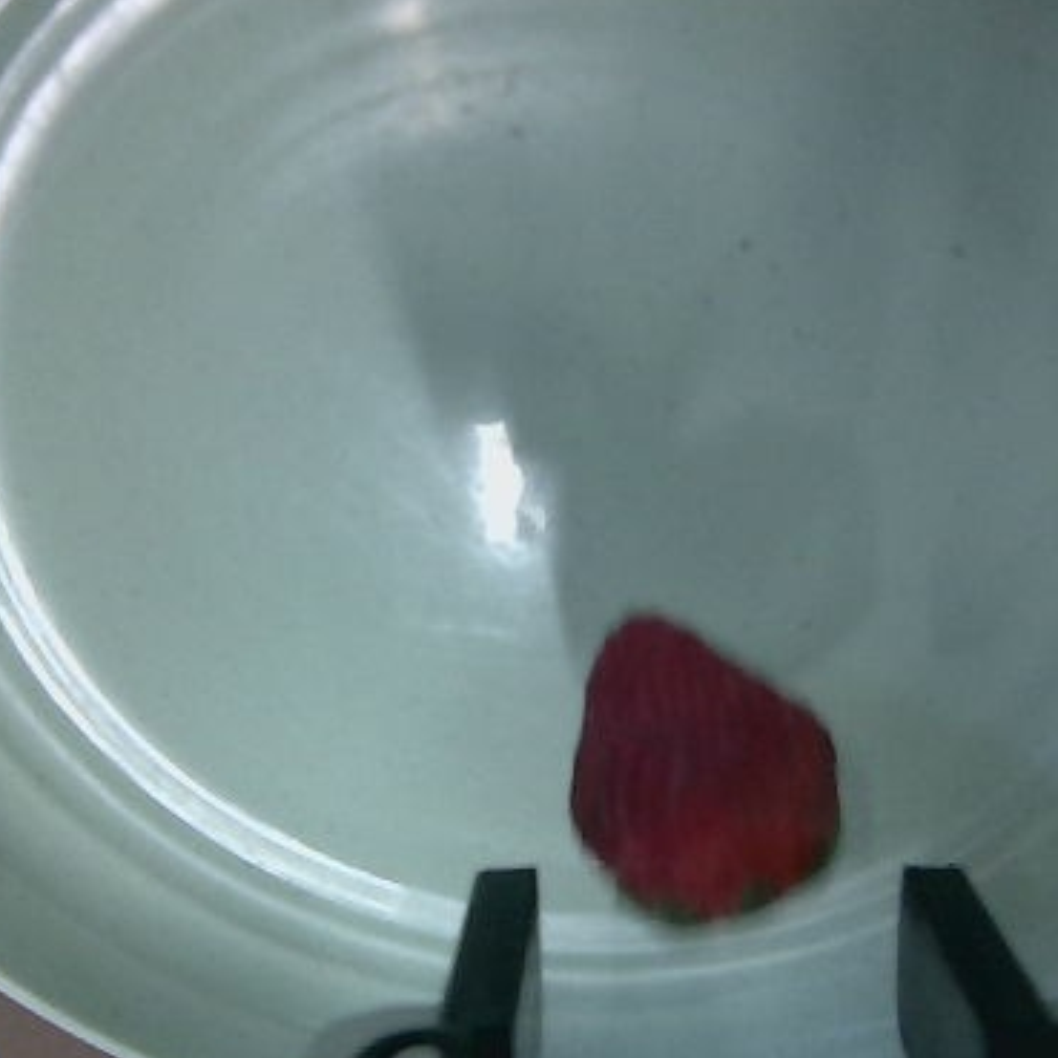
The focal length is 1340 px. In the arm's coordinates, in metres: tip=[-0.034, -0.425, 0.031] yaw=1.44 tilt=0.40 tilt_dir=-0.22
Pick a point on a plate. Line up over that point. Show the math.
Plate: at (233, 345)
Where the gripper would land: (724, 933)
Error right in the picture ≈ -0.055 m
Error up in the picture ≈ 0.064 m
Picture right, in the arm's axes = (cos(yaw), sin(yaw)) = (cos(1.44), sin(1.44)) = (0.130, 0.991)
Picture up, in the arm's axes = (-sin(yaw), cos(yaw)) = (-0.991, 0.130)
Move = error right × picture right + error up × picture up = -0.055 × (0.130, 0.991) + 0.064 × (-0.991, 0.130) = (-0.071, -0.046) m
Goal = tip + move = (-0.034, -0.425) + (-0.071, -0.046) = (-0.105, -0.471) m
Distance to move = √((-0.071)² + (-0.046)²) = 0.085 m
Lined up already (within 0.02 m)? 0.085 ≥ 0.02, so no
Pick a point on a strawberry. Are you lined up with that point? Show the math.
Strawberry: at (703, 798)
Where the gripper would land: (724, 933)
Error right in the picture ≈ -0.002 m
Error up in the picture ≈ 0.019 m
Picture right, in the arm's axes = (cos(yaw), sin(yaw)) = (cos(1.44), sin(1.44)) = (0.130, 0.991)
Picture up, in the arm's axes = (-sin(yaw), cos(yaw)) = (-0.991, 0.130)
Move = error right × picture right + error up × picture up = -0.002 × (0.130, 0.991) + 0.019 × (-0.991, 0.130) = (-0.019, 0.000) m
Goal = tip + move = (-0.034, -0.425) + (-0.019, 0.000) = (-0.053, -0.425) m
Distance to move = √((-0.019)² + 0.000²) = 0.019 m
Lined up (within 0.02 m)? 0.019 < 0.02, so yes
